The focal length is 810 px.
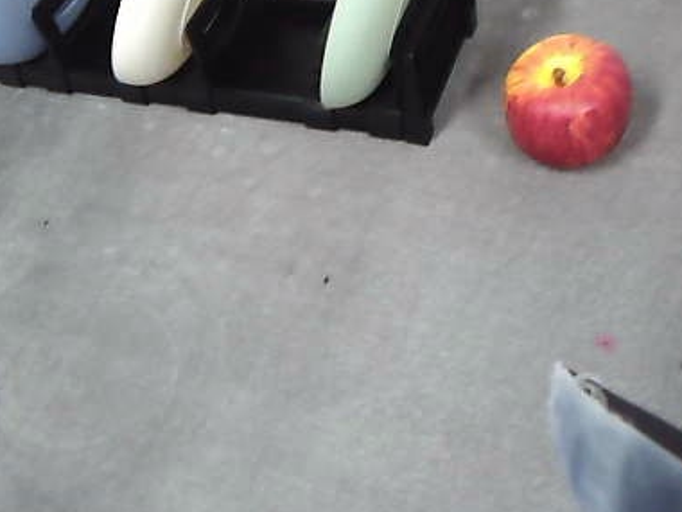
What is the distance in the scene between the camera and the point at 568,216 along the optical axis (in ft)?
1.57

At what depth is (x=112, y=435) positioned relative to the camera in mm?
455

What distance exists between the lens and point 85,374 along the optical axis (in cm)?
48.1

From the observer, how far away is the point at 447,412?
42.6 centimetres

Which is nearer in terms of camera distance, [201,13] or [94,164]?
[201,13]

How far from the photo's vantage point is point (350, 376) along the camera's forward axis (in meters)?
0.45

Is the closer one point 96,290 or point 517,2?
point 96,290

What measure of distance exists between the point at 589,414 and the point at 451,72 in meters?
0.47

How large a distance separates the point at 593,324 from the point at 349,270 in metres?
0.14

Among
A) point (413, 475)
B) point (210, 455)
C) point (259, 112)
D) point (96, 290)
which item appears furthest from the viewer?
point (259, 112)

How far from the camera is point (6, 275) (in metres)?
0.54

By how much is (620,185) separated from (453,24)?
15.7cm

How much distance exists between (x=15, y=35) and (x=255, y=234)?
24.2 cm

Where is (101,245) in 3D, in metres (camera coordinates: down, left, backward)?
(-0.007, 0.162, -0.538)

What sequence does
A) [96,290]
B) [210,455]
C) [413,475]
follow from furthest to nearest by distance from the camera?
1. [96,290]
2. [210,455]
3. [413,475]

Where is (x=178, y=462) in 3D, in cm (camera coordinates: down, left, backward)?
(11.2, 8.8, -43.8)

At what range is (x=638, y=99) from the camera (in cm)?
51.7

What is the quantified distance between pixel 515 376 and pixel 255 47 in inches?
12.69

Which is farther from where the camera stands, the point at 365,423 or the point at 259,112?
the point at 259,112

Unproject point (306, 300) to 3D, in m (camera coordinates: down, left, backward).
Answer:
(0.027, 0.021, -0.481)

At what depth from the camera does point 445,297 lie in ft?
1.52

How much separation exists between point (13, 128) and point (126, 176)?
129 millimetres

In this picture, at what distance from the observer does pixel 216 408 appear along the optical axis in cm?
45.2
